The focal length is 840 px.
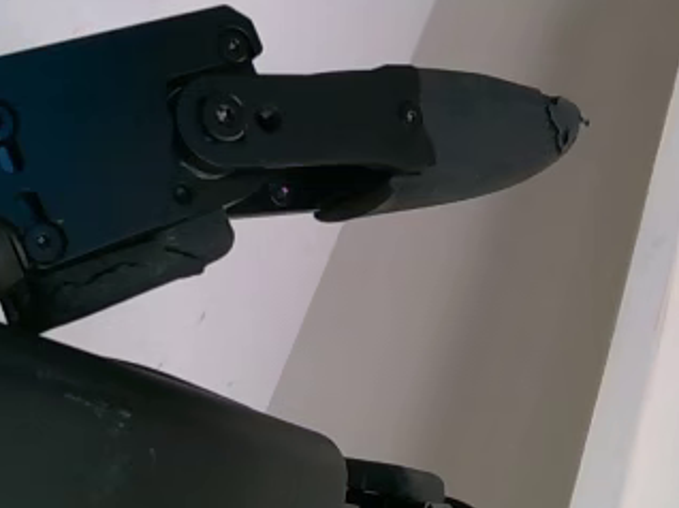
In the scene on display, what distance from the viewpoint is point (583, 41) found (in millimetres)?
900

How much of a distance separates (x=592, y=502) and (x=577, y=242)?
0.953 feet

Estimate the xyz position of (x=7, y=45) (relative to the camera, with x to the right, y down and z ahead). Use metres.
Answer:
(-0.134, -0.084, 0.329)

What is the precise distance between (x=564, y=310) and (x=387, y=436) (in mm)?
201

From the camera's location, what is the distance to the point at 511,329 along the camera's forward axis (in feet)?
2.609

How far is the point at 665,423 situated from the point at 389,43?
0.430m

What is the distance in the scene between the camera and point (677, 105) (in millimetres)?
724

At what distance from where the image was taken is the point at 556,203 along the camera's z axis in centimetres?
83.6

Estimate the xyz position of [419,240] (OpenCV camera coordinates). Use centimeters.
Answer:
(7.9, -1.4, 85.1)

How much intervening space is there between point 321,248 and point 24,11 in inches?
20.30

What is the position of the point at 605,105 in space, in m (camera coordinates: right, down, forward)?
(0.269, -0.151, 0.866)

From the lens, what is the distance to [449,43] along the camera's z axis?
931 millimetres

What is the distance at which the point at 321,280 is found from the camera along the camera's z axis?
2.812 ft

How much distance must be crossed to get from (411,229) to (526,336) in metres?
0.157

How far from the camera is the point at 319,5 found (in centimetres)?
62.9

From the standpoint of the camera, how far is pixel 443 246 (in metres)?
0.843

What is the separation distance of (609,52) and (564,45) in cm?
4.6

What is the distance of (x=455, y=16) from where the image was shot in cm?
94.2
